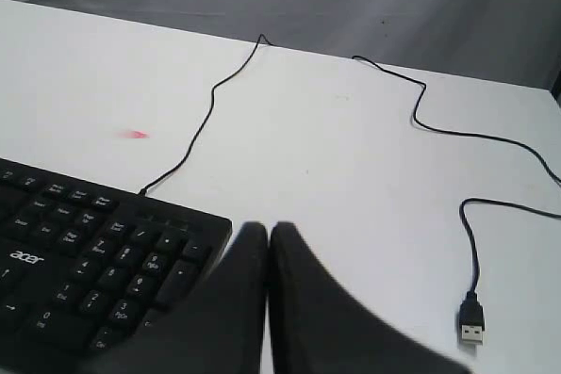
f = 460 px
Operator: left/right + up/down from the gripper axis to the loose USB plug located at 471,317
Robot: 14.0 cm to the right, 14.3 cm down.
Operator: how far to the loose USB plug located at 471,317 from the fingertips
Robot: Roughly 25.2 cm.
